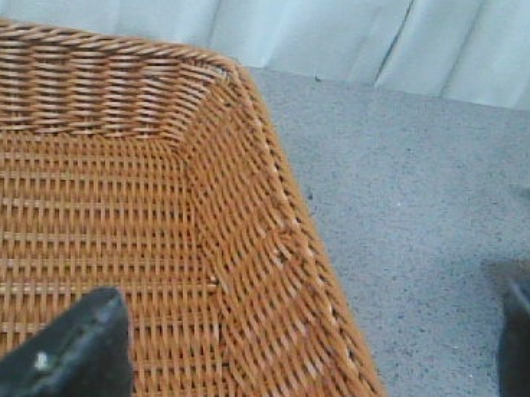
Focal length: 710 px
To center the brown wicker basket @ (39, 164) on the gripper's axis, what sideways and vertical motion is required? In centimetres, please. Move 15.2 cm left and 7.1 cm down.
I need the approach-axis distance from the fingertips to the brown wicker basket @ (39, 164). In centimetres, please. About 28.7 cm, forward only.
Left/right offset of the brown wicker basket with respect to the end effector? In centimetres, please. Roughly 15.2 cm left.
